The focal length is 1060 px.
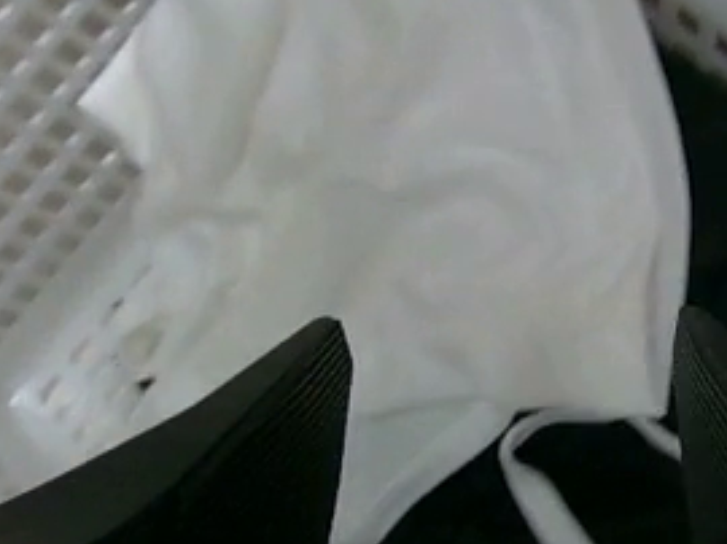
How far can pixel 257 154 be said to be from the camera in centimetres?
27.8

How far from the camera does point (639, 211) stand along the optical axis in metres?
0.201

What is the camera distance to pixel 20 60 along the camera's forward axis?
30.3 centimetres

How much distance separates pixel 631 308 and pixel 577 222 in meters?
0.022

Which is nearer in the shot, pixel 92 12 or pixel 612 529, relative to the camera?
pixel 612 529

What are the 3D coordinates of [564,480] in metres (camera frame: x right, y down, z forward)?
(0.043, 0.045, 0.229)

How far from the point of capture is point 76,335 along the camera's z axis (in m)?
0.362

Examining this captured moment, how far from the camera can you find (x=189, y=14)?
0.281 metres

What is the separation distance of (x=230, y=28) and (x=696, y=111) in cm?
12.1

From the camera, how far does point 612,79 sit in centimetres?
20.3

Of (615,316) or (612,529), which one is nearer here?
(615,316)

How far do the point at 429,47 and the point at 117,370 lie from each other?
6.42 inches

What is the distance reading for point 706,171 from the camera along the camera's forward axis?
0.214m

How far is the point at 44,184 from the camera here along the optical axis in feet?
1.097

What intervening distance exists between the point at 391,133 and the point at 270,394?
0.133 meters

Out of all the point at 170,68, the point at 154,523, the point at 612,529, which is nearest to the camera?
the point at 154,523

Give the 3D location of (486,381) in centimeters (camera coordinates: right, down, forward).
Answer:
(2.6, 2.3, 22.4)

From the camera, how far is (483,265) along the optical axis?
22.6cm

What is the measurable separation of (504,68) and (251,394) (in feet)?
0.406

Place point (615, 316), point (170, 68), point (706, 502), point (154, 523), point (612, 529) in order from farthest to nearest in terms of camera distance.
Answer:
point (170, 68)
point (612, 529)
point (615, 316)
point (706, 502)
point (154, 523)

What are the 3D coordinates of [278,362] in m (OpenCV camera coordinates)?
(-0.010, 0.011, 0.132)

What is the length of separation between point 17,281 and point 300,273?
12.2cm

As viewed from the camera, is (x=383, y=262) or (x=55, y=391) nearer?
(x=383, y=262)
